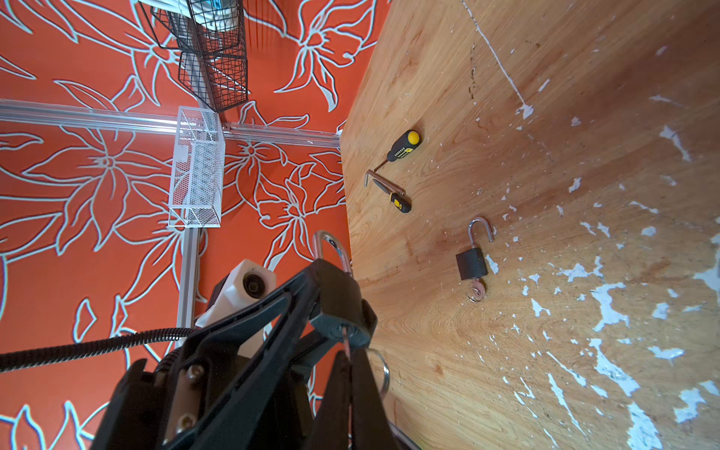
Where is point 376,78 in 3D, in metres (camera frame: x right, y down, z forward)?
(0.054, -0.285, 0.553)

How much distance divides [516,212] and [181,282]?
71.1 centimetres

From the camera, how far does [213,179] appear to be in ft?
2.171

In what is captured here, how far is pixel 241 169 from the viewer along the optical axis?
30.61 inches

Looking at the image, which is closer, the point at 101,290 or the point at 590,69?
the point at 590,69

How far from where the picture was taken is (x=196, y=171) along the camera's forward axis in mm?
651

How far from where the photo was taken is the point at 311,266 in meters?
0.113

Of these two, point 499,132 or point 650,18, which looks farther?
point 499,132

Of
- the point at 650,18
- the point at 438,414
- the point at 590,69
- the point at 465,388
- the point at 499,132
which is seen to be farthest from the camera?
the point at 438,414

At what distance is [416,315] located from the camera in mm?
405

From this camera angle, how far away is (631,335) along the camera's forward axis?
16.2 cm

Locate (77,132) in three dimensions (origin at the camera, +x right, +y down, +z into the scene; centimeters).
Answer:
(-74.3, -21.6, 68.1)

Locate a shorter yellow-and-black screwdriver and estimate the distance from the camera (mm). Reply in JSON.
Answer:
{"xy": [399, 203], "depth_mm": 424}

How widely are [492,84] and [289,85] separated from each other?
55.4 cm

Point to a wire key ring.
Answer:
(386, 370)

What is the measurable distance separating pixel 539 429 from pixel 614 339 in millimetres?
108

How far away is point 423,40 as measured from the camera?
0.382 meters

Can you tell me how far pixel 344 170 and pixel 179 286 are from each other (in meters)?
0.534

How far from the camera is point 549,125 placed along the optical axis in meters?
0.209

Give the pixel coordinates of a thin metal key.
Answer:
(347, 340)
